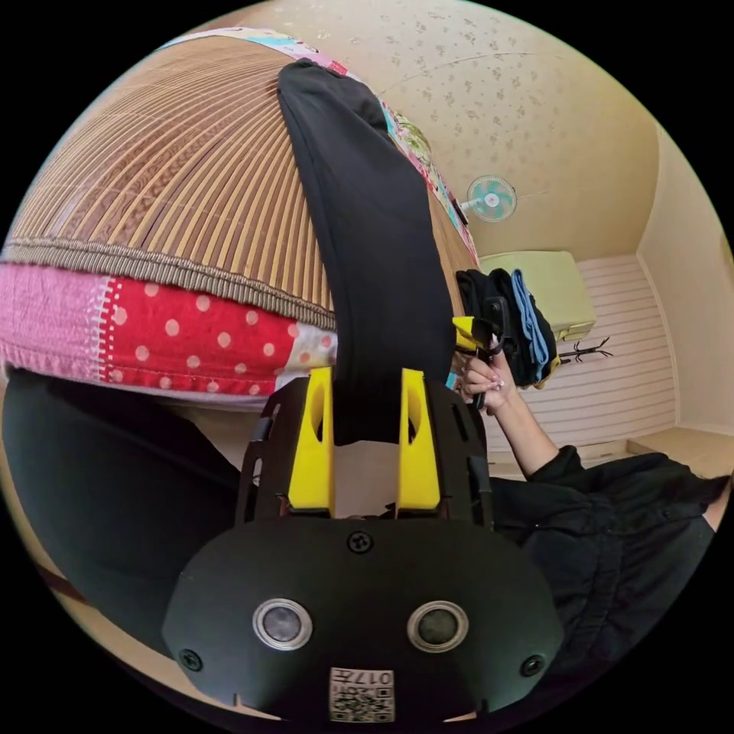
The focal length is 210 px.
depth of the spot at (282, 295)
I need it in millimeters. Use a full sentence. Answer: The spot at (282, 295) lies at roughly 107 mm from the camera.
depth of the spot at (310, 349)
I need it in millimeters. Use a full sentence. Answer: The spot at (310, 349) lies at roughly 127 mm from the camera.
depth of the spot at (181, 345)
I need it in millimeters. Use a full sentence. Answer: The spot at (181, 345) lies at roughly 74 mm from the camera.
